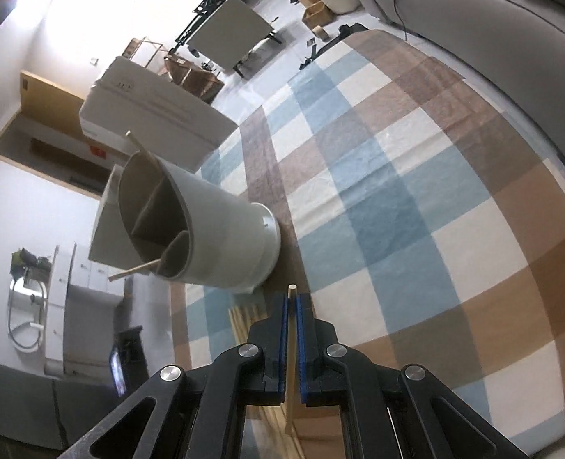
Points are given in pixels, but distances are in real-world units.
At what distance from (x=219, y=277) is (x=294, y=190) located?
5.37 inches

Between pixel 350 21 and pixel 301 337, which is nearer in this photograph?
pixel 301 337

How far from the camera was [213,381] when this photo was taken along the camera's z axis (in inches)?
2.48

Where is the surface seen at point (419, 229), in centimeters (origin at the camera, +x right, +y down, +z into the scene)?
(11.4, 0.0, 19.0)

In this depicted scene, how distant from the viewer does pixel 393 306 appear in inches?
7.33

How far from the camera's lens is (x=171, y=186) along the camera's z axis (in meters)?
0.22

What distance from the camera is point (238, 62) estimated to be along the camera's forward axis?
1.53 m

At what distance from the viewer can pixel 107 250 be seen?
1.01 m

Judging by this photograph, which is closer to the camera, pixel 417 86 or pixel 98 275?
pixel 417 86

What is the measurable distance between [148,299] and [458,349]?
170.3 centimetres

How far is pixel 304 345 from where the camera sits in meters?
0.08

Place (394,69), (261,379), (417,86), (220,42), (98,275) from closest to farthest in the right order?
(261,379) → (417,86) → (394,69) → (220,42) → (98,275)

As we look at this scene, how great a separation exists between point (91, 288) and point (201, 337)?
1.70 meters

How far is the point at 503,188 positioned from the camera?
0.14 m

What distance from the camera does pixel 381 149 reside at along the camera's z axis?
0.24 metres

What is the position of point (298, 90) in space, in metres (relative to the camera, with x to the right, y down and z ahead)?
(0.024, -0.231, 0.374)

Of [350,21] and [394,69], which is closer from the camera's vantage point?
[394,69]

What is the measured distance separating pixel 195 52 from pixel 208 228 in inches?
93.48

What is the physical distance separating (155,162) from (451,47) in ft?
2.60

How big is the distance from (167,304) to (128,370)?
1.18 metres

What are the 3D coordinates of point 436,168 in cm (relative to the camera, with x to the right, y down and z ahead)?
(13.7, -5.6, 19.2)

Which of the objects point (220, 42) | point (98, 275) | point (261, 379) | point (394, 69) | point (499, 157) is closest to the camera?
point (261, 379)

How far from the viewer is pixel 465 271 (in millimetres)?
154
